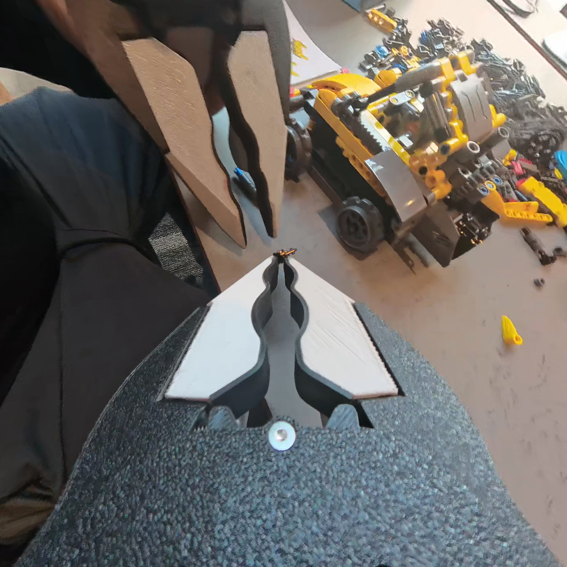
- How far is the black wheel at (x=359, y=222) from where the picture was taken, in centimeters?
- 16.7 centimeters
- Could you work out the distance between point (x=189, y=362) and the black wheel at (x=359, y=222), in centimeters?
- 14.1 centimeters
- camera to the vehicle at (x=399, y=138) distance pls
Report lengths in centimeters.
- 17.1 centimeters
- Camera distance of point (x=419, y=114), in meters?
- 0.158 meters
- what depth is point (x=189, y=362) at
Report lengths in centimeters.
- 7.2 centimeters
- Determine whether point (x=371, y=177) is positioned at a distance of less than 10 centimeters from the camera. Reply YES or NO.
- NO
